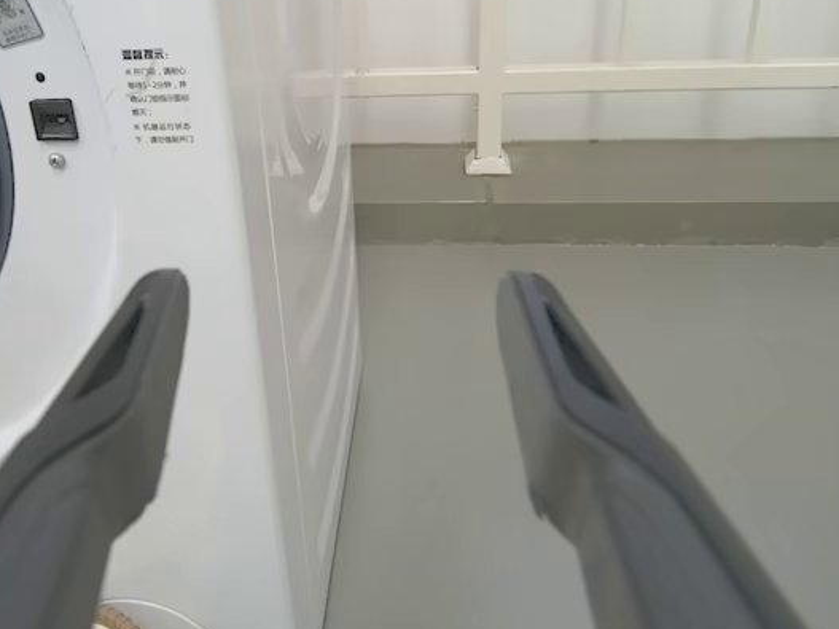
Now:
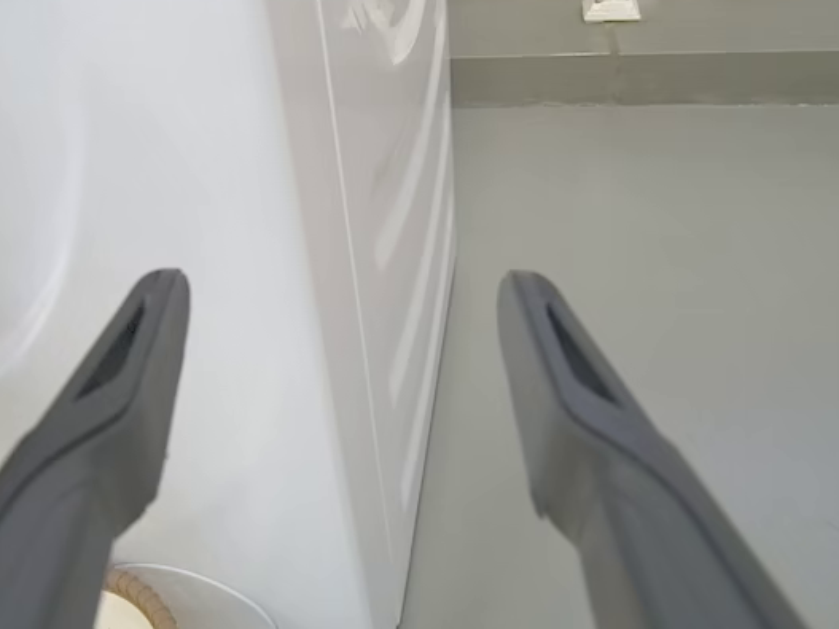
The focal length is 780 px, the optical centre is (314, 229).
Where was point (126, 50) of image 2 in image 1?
[155, 214]
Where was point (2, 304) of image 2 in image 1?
[31, 385]
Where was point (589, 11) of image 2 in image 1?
[470, 166]
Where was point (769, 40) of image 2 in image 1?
[614, 192]
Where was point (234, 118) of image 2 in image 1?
[219, 256]
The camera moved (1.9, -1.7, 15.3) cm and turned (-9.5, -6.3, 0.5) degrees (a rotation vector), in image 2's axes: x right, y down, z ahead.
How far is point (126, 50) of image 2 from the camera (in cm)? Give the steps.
Same point in image 1: (155, 214)
Lens distortion: small
With the camera's turn undone = (155, 214) rotated by (9.5, 6.3, -0.5) degrees = (240, 85)
Parallax in x = 240 − 126 = 114 px
Pixels from centre = 240 − 314 = -74 px
Depth = (focal length × move right − pixels from centre × move ahead) ÷ parallax = (780 × 1.9 − (-74) × 15.3) ÷ 114 = (1482 − (-1132.2)) ÷ 114 = 2614.2 ÷ 114 = 22.9 cm
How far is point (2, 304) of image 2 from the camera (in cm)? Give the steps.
Same point in image 1: (31, 385)
Lens distortion: small
With the camera's turn undone = (31, 385) rotated by (9.5, 6.3, -0.5) degrees = (130, 253)
Parallax in x = 130 − 2 = 128 px
Pixels from centre = 130 − 314 = -184 px
Depth = (focal length × move right − pixels from centre × move ahead) ÷ parallax = (780 × 1.9 − (-184) × 15.3) ÷ 128 = (1482 − (-2815.2)) ÷ 128 = 4297.2 ÷ 128 = 33.6 cm
